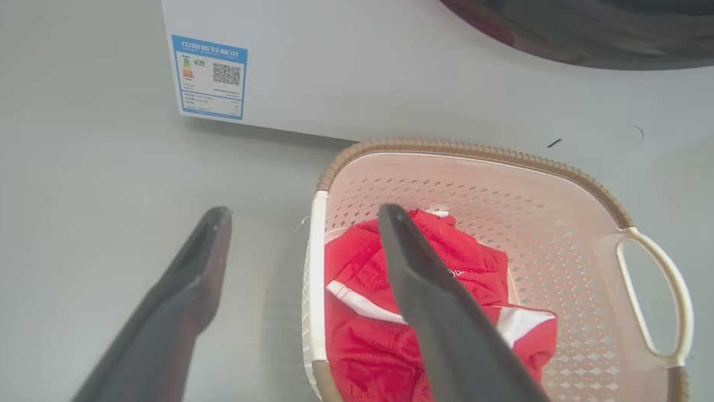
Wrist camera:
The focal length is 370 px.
Seen from the camera, point (x=643, y=111) lies further off than point (x=205, y=3) by about 14.9 centimetres.
Point (x=456, y=57) appears at a camera distance of 34.3 centimetres.
Depth-wise, of point (x=335, y=245) and point (x=666, y=231), the nearer is point (x=335, y=245).
The z-distance from the camera to point (x=380, y=346) is 34.7 centimetres.
